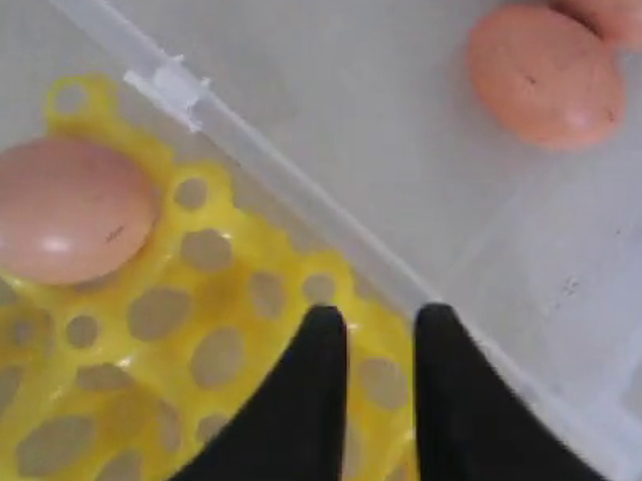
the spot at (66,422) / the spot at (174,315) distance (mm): 43
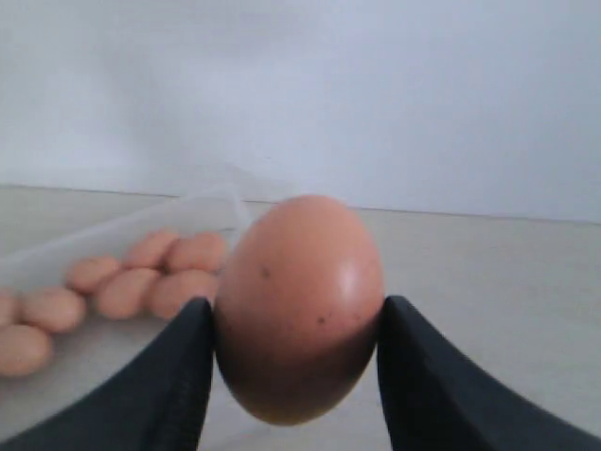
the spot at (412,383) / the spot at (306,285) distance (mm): 29
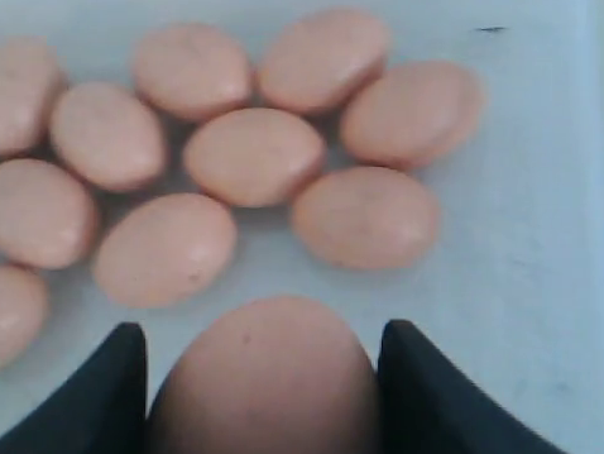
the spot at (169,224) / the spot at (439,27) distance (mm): 159
